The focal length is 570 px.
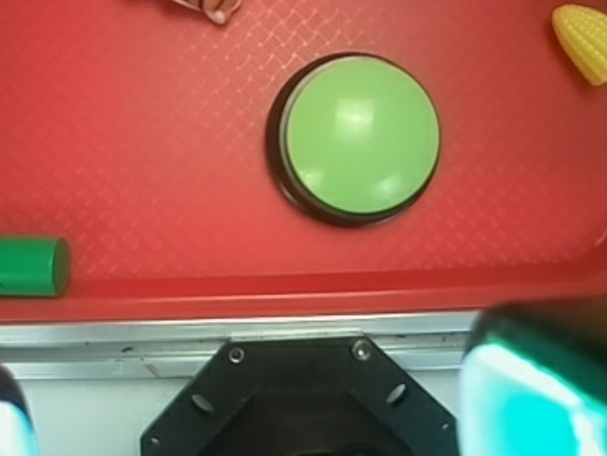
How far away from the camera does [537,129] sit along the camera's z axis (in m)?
0.30

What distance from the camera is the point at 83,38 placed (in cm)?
27.9

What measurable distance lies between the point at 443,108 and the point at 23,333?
24.6 centimetres

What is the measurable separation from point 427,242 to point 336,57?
4.17 inches

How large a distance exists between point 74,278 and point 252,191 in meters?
0.10

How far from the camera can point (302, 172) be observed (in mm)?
260

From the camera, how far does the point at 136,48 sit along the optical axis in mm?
282

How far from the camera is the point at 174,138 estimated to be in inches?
11.26

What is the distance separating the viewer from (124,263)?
0.29 metres

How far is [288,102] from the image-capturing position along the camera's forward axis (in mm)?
264

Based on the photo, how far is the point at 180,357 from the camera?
0.29 meters

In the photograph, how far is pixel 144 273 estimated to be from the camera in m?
0.29

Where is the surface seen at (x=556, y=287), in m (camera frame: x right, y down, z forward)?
(0.129, 0.030, 0.297)

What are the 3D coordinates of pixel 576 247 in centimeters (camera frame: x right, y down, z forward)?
(14.5, 1.1, 30.9)

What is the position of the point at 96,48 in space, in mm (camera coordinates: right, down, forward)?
(-107, -93, 280)

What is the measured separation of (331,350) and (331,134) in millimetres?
103

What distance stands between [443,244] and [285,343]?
0.318ft

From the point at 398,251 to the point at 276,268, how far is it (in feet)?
0.21
